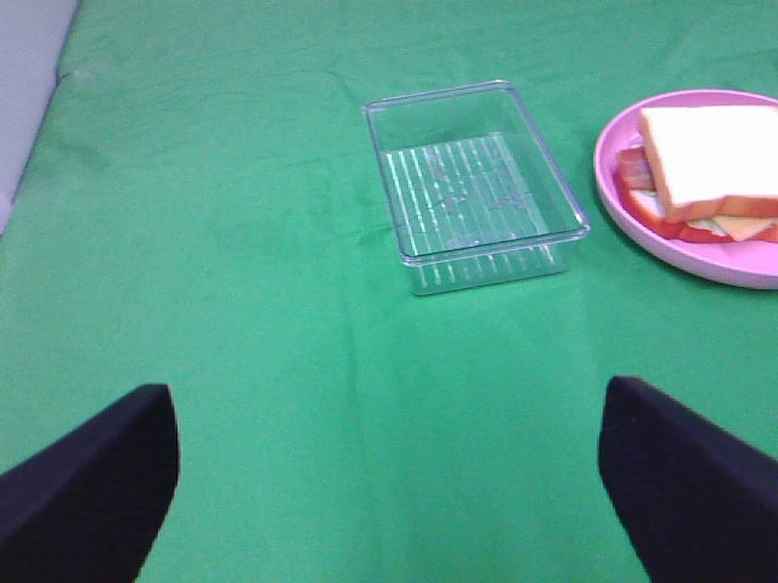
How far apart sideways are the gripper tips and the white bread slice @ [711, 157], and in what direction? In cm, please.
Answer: right: 24.6 centimetres
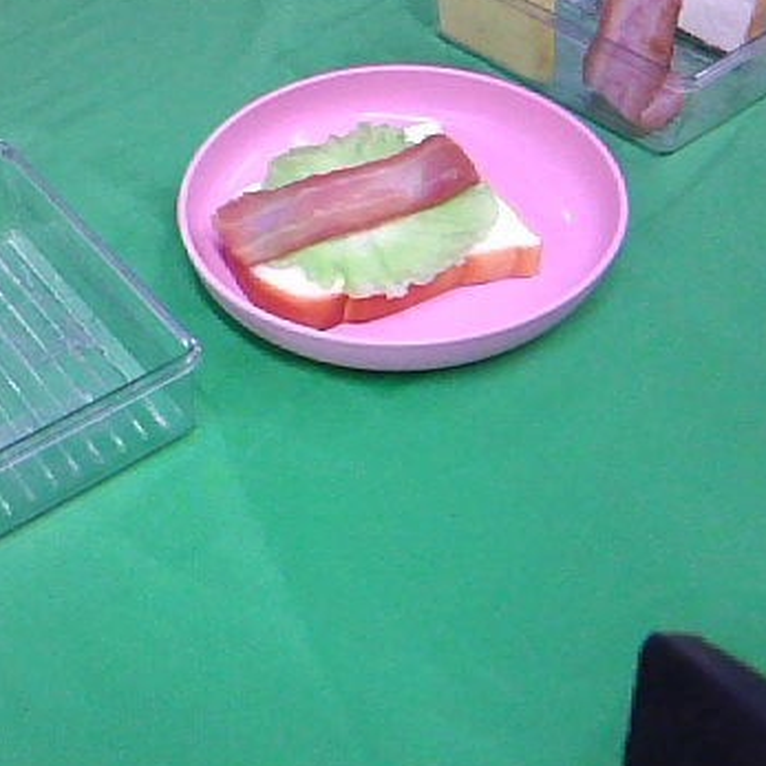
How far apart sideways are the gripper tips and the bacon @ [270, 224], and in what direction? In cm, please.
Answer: right: 2.1 centimetres
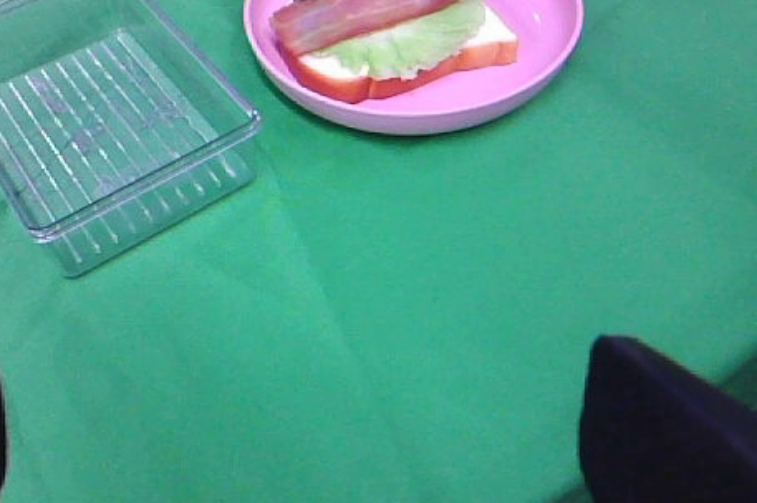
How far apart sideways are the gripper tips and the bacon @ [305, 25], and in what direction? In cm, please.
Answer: right: 1.5 centimetres
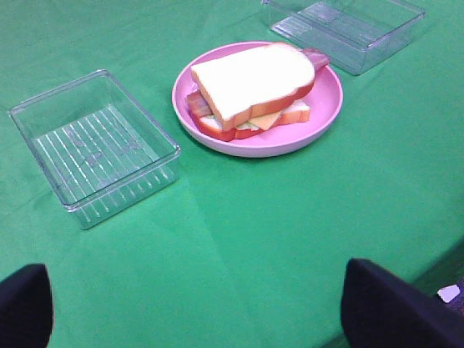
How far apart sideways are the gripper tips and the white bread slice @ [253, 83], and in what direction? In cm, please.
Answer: right: 7.5 centimetres
